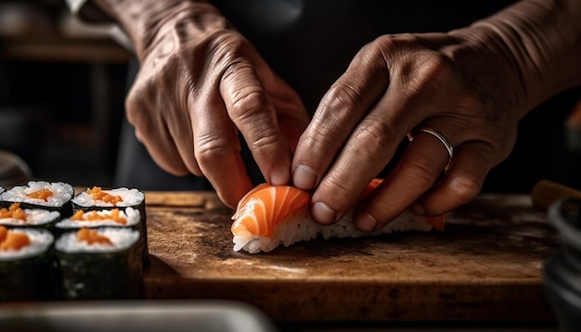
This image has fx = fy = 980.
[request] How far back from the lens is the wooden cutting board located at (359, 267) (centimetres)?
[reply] The camera is 47 centimetres from the wooden cutting board located at (359, 267).
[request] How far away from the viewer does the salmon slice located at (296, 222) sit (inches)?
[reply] Depth: 20 inches.
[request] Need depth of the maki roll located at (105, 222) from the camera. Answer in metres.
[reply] 0.45 metres, roughly.
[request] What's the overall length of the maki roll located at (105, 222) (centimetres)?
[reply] Roughly 4 centimetres at its longest.
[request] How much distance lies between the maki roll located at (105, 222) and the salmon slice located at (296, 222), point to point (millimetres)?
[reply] ~104 millimetres
